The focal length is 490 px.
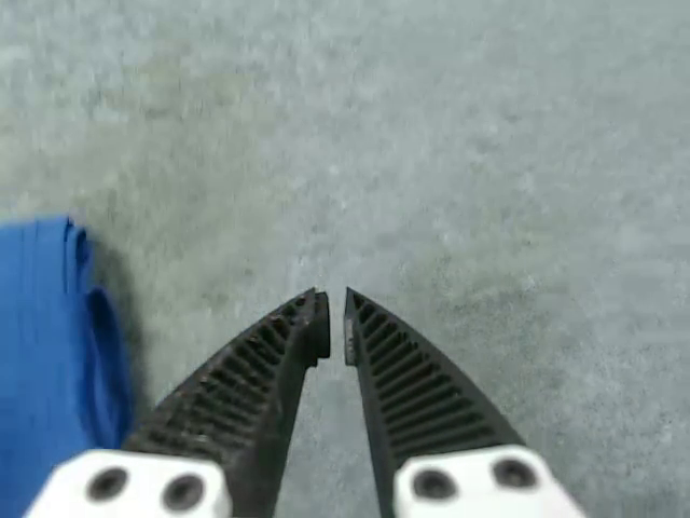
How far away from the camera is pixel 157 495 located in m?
0.072

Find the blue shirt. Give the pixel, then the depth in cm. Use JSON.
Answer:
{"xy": [44, 356], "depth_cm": 17.5}

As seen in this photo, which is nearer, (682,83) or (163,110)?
(163,110)

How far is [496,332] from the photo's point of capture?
0.754ft

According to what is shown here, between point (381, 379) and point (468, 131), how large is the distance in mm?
212

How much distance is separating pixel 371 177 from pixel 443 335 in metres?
0.089

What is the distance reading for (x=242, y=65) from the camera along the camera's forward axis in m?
0.279

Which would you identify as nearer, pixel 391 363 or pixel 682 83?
pixel 391 363

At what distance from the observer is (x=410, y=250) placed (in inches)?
9.53

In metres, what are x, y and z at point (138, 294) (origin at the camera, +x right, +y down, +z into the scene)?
(-0.088, 0.019, 0.216)

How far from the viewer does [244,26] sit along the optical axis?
0.960 ft

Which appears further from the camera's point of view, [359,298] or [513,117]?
[513,117]

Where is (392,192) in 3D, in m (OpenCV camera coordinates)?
(0.028, -0.031, 0.255)

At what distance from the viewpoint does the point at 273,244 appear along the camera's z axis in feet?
0.768

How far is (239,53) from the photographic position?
283mm

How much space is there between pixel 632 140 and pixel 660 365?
0.445ft

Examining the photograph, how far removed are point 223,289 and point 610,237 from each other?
20.2 cm

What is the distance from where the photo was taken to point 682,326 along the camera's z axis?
24.4cm
